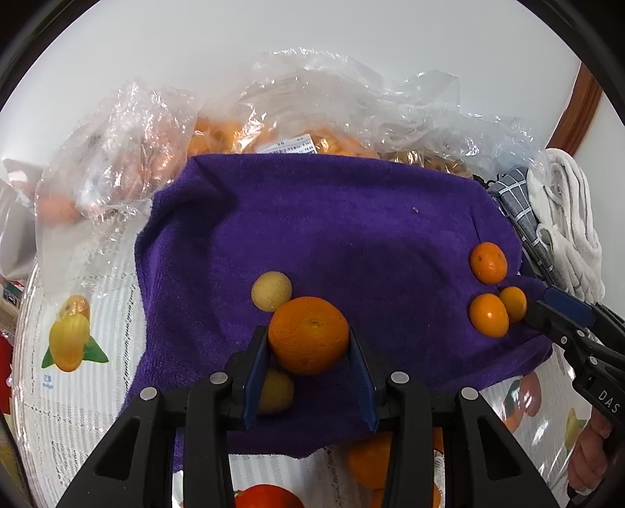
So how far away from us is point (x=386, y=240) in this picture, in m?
around 0.198 m
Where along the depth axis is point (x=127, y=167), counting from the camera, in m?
around 0.154 m
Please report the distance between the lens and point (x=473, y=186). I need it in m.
around 0.232 m
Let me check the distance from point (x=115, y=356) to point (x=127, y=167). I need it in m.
around 0.158 m
